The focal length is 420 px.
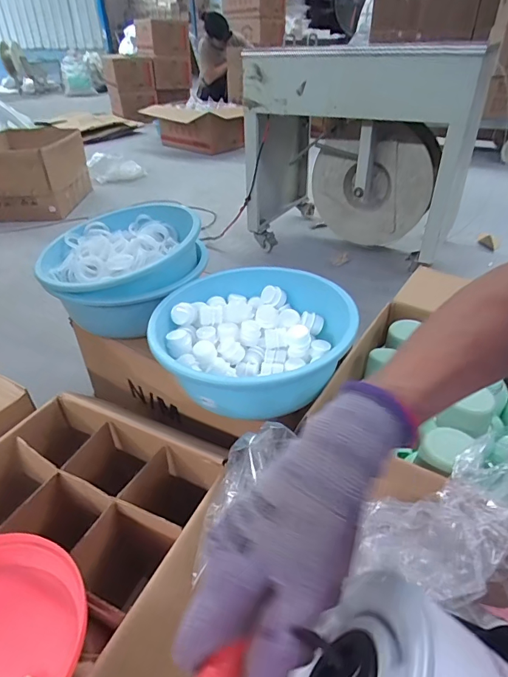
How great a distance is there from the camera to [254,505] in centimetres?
20.6

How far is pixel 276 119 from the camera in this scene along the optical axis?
153.4 cm

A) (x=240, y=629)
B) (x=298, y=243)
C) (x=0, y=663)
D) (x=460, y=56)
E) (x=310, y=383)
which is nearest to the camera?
(x=240, y=629)

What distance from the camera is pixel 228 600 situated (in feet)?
0.61

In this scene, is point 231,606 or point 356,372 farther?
point 356,372

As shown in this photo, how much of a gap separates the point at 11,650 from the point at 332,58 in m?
1.49

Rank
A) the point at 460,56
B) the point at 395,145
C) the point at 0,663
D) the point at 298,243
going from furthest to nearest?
the point at 298,243 > the point at 395,145 > the point at 460,56 > the point at 0,663

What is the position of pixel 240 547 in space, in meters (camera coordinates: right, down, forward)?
(-0.006, 0.097, 0.193)

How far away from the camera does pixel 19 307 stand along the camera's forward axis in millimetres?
1539

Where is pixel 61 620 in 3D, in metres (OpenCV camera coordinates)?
(-0.220, 0.323, 0.478)

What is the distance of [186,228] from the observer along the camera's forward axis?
3.411ft

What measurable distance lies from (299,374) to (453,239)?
159.1 cm

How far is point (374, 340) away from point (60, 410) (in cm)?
64.0

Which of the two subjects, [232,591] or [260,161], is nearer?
[232,591]

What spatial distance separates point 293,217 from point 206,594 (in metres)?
2.02

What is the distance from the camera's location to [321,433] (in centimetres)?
21.5

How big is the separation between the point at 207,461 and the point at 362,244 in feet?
4.68

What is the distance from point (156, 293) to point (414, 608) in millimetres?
731

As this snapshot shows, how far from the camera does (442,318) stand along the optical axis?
26.1 cm

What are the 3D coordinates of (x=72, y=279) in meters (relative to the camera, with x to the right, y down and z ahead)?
(-0.391, -0.126, 0.900)

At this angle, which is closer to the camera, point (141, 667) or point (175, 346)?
point (141, 667)

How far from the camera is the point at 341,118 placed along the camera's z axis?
1432 mm

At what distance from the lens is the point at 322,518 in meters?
0.19
